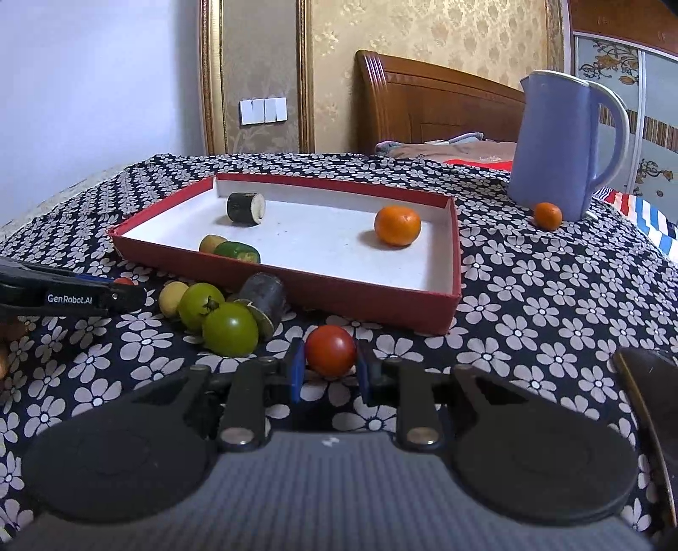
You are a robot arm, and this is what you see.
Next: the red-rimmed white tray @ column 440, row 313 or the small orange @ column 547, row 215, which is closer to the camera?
The red-rimmed white tray.
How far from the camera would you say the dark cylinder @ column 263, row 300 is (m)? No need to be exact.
0.19 m.
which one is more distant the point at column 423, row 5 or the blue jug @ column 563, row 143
The point at column 423, row 5.
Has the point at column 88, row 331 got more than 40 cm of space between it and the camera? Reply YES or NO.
NO.
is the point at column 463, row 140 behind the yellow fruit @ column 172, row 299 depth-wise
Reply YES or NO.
YES.
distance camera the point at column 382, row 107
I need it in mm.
1173 mm.
